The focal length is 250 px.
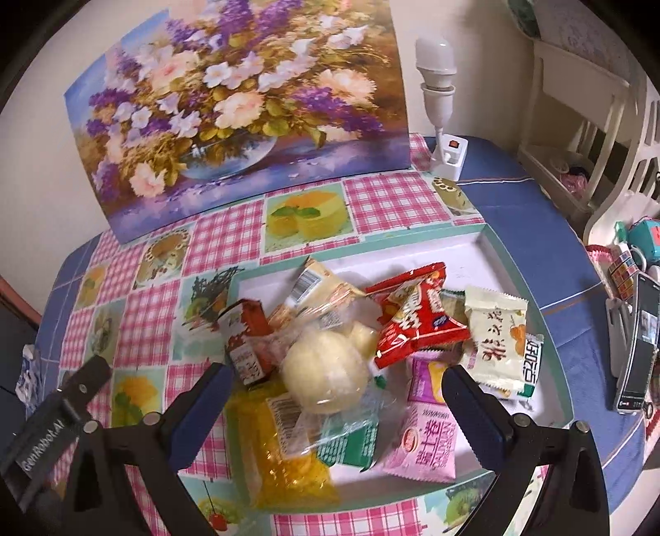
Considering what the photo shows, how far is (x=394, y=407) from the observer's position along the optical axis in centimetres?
15.2

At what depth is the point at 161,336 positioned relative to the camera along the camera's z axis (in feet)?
0.879

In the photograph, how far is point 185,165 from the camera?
32.5 cm

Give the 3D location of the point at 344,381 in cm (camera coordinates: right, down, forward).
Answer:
(0.6, 5.4, 14.5)

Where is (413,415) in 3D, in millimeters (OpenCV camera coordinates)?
(56, 88, 157)

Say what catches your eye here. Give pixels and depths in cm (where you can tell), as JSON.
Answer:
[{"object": "white socket block", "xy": [448, 159]}, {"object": "yellow pack", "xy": [285, 450], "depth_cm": 14.7}, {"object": "pink pack", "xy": [427, 437], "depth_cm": 14.5}, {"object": "stand", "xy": [618, 338]}, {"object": "white rack", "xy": [586, 107]}, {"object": "red crisp pack", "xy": [417, 318], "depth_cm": 17.2}]

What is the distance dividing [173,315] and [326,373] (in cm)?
24.6

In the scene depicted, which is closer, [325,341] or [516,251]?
[325,341]

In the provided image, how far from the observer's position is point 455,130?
0.412 m

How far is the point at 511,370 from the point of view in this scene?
150 millimetres

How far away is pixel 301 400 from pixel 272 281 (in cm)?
15.3

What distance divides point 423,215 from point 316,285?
0.182m

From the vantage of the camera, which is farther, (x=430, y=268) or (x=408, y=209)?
(x=408, y=209)

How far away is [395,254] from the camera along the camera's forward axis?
0.890 ft

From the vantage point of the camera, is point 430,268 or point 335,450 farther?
point 430,268

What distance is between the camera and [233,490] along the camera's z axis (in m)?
0.167

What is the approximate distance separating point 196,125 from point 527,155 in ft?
2.096

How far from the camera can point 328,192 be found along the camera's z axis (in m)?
0.356
